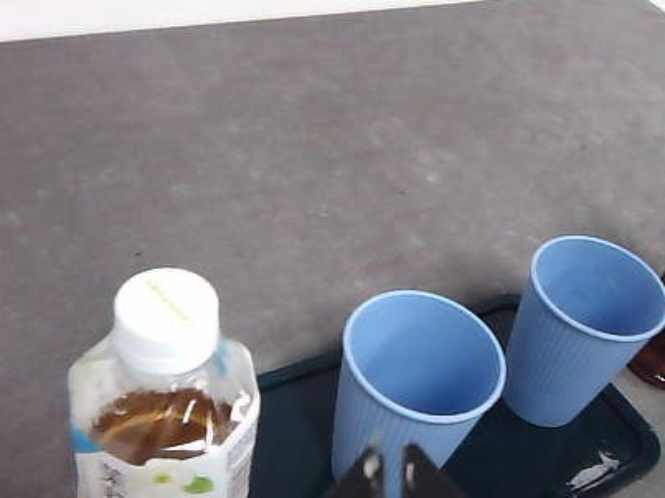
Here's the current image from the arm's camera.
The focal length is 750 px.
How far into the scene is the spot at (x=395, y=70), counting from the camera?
About 794 mm
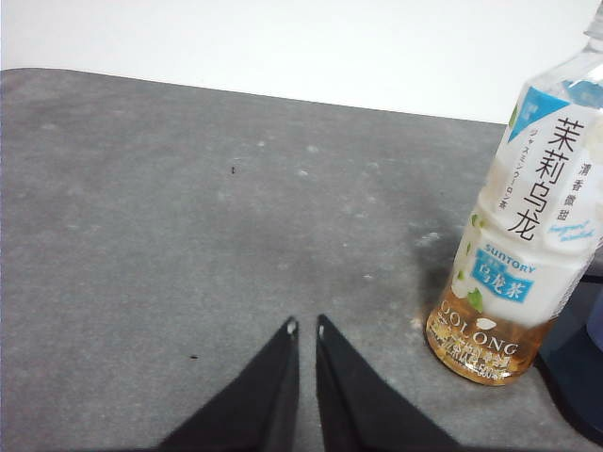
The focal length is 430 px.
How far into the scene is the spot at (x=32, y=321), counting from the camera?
About 255 mm
